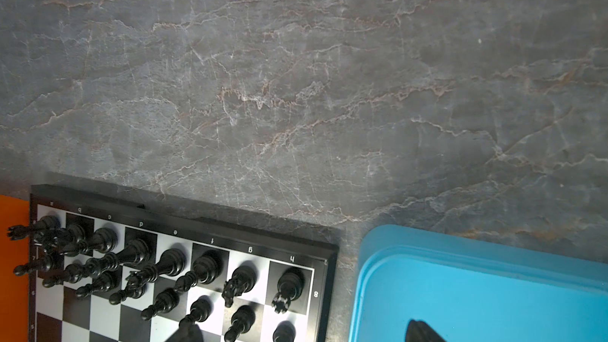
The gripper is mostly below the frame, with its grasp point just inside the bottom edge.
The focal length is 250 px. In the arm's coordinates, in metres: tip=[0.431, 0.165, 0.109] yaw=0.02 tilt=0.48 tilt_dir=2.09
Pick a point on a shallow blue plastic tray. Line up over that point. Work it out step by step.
Shallow blue plastic tray: pixel (558, 325)
Where the gripper would land: (328, 263)
Offset right in the image ~ 0.142 m
Offset up in the image ~ -0.032 m
Image right, in the arm's axes = (cos(yaw), sin(yaw)) = (cos(0.02), sin(0.02)) = (1.000, 0.020)
Image up, in the arm's axes = (-sin(yaw), cos(yaw)) = (-0.020, 1.000)
Move = offset right * image right + offset up * image up = 0.142 * (1.000, 0.020) + (-0.032) * (-0.020, 1.000) = (0.143, -0.029) m
Goal = tip + move = (0.431, 0.165) + (0.143, -0.029) = (0.574, 0.136) m
Distance to move = sqrt(0.143**2 + (-0.029)**2) = 0.146 m
Lined up before moving (within 0.02 m)? 0.146 >= 0.02, so no
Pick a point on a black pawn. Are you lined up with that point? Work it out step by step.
Black pawn: pixel (244, 316)
Where the gripper would land: (328, 263)
Offset right in the image ~ -0.060 m
Offset up in the image ~ -0.040 m
Image right, in the arm's axes = (cos(yaw), sin(yaw)) = (cos(0.02), sin(0.02)) = (1.000, 0.020)
Image up, in the arm's axes = (-sin(yaw), cos(yaw)) = (-0.020, 1.000)
Move = offset right * image right + offset up * image up = -0.060 * (1.000, 0.020) + (-0.040) * (-0.020, 1.000) = (-0.059, -0.041) m
Goal = tip + move = (0.431, 0.165) + (-0.059, -0.041) = (0.372, 0.124) m
Distance to move = sqrt((-0.059)**2 + (-0.041)**2) = 0.072 m
Lined up (within 0.02 m)? 0.072 >= 0.02, so no
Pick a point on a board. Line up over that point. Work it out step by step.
Board: pixel (93, 339)
Where the gripper would land: (328, 263)
Offset right in the image ~ -0.207 m
Offset up in the image ~ -0.080 m
Image right, in the arm's axes = (cos(yaw), sin(yaw)) = (cos(0.02), sin(0.02)) = (1.000, 0.020)
Image up, in the arm's axes = (-sin(yaw), cos(yaw)) = (-0.020, 1.000)
Move = offset right * image right + offset up * image up = -0.207 * (1.000, 0.020) + (-0.080) * (-0.020, 1.000) = (-0.205, -0.084) m
Goal = tip + move = (0.431, 0.165) + (-0.205, -0.084) = (0.226, 0.081) m
Distance to move = sqrt((-0.205)**2 + (-0.084)**2) = 0.222 m
Lined up before moving (within 0.02 m)? 0.222 >= 0.02, so no
